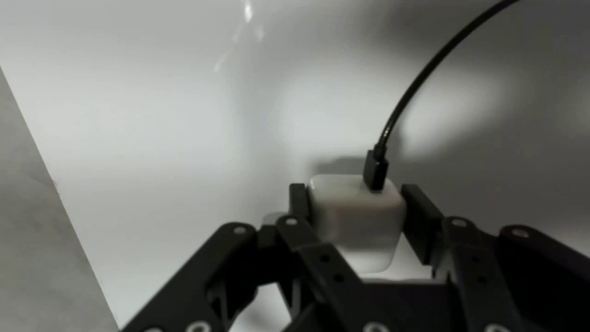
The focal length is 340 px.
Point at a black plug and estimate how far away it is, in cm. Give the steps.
Location: (375, 162)
Endpoints: (371, 190), (379, 149)
Span in the image = √((379 − 371)² + (190 − 149)²) = 42 px
Real span ≈ 2.0 cm
Distance from the camera = focal length × real span ÷ span in the image = 340 × 2.0 ÷ 42 = 16.2 cm
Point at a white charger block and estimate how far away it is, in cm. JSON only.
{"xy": [357, 215], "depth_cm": 15.4}
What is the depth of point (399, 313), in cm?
8.4
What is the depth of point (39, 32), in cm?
15.7
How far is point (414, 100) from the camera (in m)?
0.185
